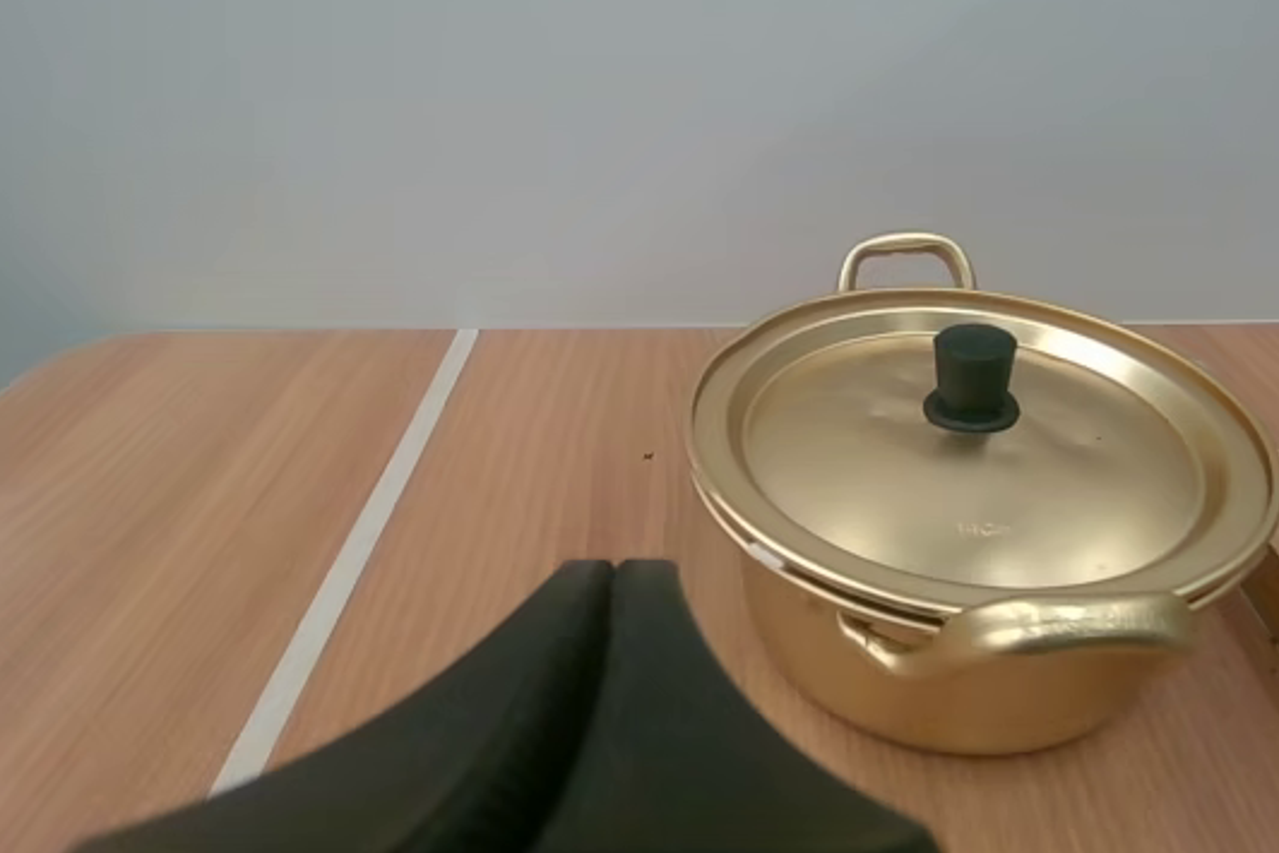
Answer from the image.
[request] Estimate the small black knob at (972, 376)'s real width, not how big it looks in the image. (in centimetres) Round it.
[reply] 2 cm.
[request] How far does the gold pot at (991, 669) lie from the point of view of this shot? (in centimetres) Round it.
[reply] 22 cm.
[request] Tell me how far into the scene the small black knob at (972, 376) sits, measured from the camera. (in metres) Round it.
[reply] 0.26 m.
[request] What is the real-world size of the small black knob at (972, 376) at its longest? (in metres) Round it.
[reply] 0.03 m.
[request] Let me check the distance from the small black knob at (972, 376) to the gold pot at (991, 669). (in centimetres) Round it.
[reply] 8 cm.
